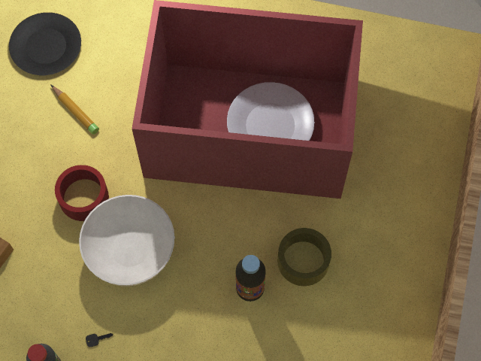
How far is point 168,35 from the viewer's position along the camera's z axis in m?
1.902

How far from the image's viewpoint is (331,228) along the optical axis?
73.98 inches

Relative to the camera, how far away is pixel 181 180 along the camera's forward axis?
6.268 ft

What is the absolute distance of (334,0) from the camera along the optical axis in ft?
10.039

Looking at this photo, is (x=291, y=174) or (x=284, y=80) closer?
(x=291, y=174)

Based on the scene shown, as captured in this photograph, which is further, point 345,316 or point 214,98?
point 214,98

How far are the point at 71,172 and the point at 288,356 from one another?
1.734 feet

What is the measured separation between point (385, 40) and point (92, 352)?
85.0 cm

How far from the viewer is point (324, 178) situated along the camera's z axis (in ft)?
5.971

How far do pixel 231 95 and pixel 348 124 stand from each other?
34.2 cm

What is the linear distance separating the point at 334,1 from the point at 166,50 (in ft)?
4.012

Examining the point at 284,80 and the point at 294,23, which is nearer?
the point at 294,23

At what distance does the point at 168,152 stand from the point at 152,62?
16.3 cm

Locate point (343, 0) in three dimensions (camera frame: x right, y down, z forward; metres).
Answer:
(0.317, -0.552, 3.060)

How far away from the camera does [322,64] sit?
6.349ft

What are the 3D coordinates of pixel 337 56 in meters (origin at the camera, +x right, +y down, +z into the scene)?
(0.184, -0.237, 1.899)

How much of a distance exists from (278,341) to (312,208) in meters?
0.265

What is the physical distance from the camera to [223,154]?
177.2 cm

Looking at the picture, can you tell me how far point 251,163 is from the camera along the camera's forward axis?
1.795m

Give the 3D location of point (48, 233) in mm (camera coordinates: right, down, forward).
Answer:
(-361, 100, 1876)

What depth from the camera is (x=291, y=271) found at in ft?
5.895
